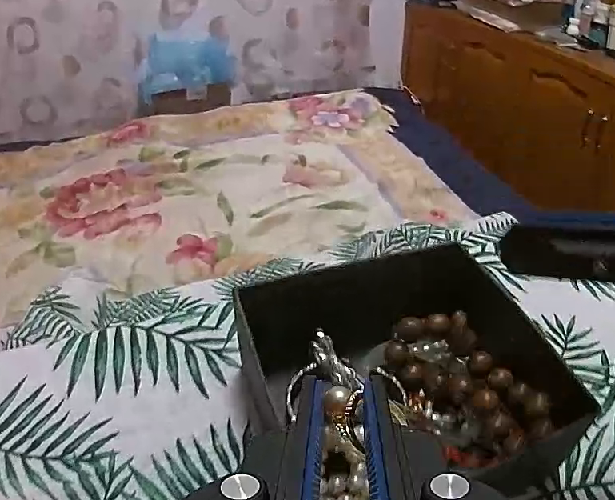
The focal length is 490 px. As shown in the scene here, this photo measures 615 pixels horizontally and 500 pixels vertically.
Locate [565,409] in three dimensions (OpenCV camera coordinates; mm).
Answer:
(116, 71, 191)

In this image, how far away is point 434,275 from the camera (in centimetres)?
26.7

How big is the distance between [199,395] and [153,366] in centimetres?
3.6

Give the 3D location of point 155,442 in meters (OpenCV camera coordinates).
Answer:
(-0.078, 0.095, 0.226)

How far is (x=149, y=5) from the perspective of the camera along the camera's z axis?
5.541 feet

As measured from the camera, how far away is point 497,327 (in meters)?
0.240

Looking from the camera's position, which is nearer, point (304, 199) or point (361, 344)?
point (361, 344)

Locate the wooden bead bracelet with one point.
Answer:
(469, 378)

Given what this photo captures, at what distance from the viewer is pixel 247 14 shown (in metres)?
1.837

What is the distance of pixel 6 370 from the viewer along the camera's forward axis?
25.6cm

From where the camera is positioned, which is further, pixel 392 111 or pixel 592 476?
pixel 392 111

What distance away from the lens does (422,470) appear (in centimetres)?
8.3

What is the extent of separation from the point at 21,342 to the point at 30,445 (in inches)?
15.21

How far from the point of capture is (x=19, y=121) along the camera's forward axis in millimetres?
1713

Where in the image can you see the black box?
(345, 294)

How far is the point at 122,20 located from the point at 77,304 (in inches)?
59.20

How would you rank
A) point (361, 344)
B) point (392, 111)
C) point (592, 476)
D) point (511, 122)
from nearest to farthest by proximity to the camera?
point (592, 476), point (361, 344), point (392, 111), point (511, 122)

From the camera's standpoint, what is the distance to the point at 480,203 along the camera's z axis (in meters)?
0.983

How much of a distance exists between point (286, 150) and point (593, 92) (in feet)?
2.996
